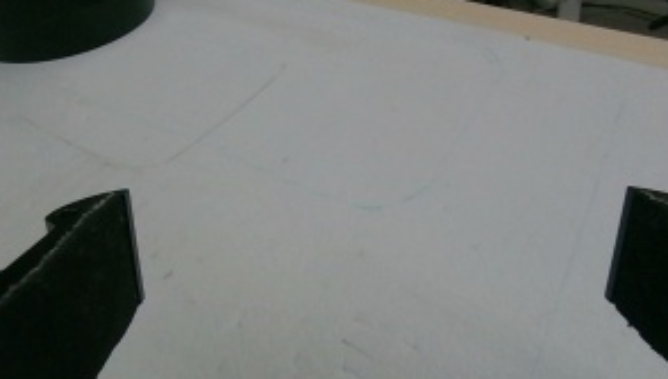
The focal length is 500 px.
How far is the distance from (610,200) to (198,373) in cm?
19.7

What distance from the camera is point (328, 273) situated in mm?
209

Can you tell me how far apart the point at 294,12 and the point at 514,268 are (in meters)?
0.280

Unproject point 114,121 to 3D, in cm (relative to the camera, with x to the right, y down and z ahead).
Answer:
(-13.5, -4.2, 29.9)

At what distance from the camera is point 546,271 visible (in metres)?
0.206

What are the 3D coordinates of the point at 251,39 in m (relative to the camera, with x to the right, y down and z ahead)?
(-0.062, -0.112, 0.367)

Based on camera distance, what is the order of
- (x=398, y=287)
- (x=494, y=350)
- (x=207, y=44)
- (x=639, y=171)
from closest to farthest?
(x=494, y=350)
(x=398, y=287)
(x=639, y=171)
(x=207, y=44)

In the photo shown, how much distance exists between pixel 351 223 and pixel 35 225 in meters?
0.155

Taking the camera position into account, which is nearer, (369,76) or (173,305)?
(173,305)

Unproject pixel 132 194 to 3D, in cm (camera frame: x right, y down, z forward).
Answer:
(-10.3, 0.2, 25.1)

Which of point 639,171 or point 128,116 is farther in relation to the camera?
point 128,116

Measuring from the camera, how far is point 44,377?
0.063 m

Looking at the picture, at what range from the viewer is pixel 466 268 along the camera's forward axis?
208 millimetres

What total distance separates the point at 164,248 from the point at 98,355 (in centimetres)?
15.2

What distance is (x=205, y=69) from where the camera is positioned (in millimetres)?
339

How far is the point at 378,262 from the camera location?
0.212 metres

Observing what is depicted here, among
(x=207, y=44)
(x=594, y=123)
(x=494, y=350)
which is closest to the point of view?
(x=494, y=350)

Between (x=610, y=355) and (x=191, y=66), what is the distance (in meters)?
0.294

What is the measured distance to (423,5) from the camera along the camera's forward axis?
1.361 ft

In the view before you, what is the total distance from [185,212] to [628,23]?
74.22 inches

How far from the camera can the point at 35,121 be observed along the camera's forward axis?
30.4cm

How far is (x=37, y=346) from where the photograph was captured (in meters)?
0.062
